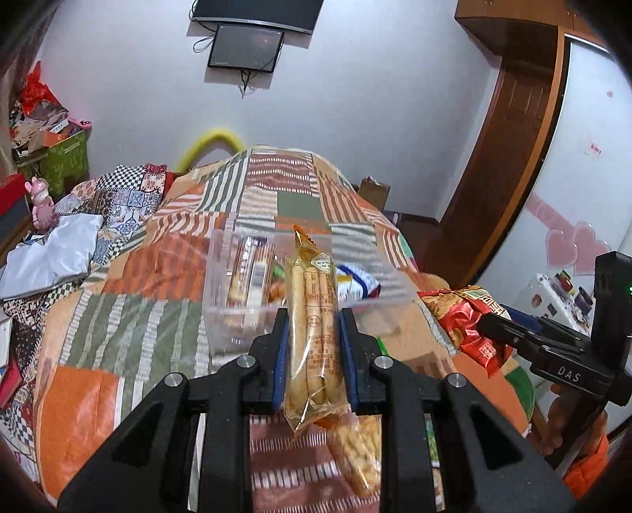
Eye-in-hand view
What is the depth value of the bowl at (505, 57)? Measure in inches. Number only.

not in frame

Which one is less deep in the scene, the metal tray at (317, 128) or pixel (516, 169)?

not visible

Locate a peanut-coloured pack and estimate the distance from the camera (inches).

(360, 454), 6.0 in

